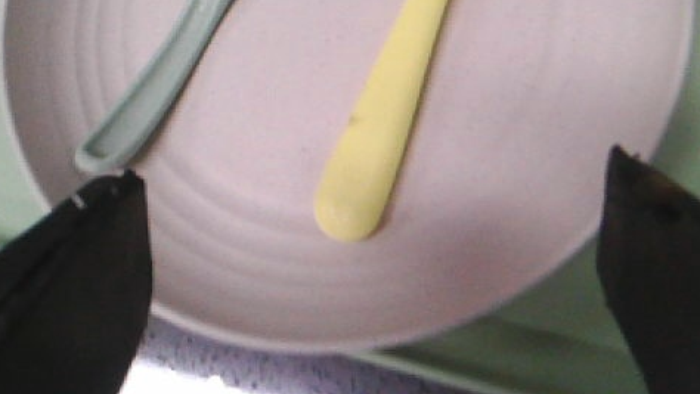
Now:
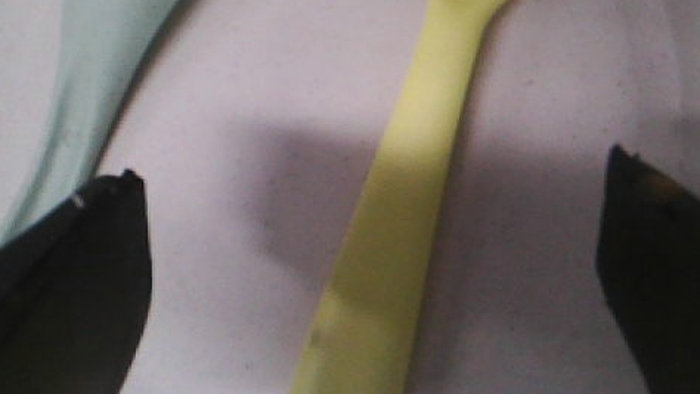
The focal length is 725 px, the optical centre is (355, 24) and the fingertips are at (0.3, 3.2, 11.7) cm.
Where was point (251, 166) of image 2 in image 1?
[317, 31]
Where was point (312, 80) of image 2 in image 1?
out of view
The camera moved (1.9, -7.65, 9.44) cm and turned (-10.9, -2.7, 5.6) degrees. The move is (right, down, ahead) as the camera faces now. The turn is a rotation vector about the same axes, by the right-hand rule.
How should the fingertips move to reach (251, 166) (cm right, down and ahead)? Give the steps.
Same point in image 1: (317, 31)
Lens distortion: small
With the camera's turn undone = (317, 31) rotated by (10.9, 2.7, -5.6) degrees = (345, -106)
Disparity in y = -106 - 166 = -272 px
Pixels from centre = -106 - 24 = -130 px
Depth = (focal length * move down - pixels from centre * move ahead) / disparity = (725 * (-7.65) - (-130) * 9.44) / (-272) = (-5546.25 - (-1227.2)) / (-272) = -4319.05 / (-272) = 15.9 cm
Right of the camera = (x - centre x) * depth / focal length = (251 - 355) * 15.9 / 725 = -2.3 cm
Down from the camera = (y - centre y) * depth / focal length = (166 - 24) * 15.9 / 725 = 3.1 cm
Offset = (right, down, depth) - fingertips = (-2.3, 3.1, 15.9) - (0.3, 3.2, 11.7) = (-2.6, -0.1, 4.2) cm
Between the fingers? no
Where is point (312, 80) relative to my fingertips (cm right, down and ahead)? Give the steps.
Same point in image 1: out of view, so can't triangulate
Depth ~ 16.2 cm
Right of the camera = (x - centre x) * depth / focal length = (312 - 355) * 16.2 / 725 = -1.0 cm
Down from the camera = (y - centre y) * depth / focal length = (80 - 24) * 16.2 / 725 = 1.3 cm
Offset = (right, down, depth) - fingertips = (-1.0, 1.3, 16.2) - (0.3, 3.2, 11.7) = (-1.3, -1.9, 4.5) cm
Between the fingers? no
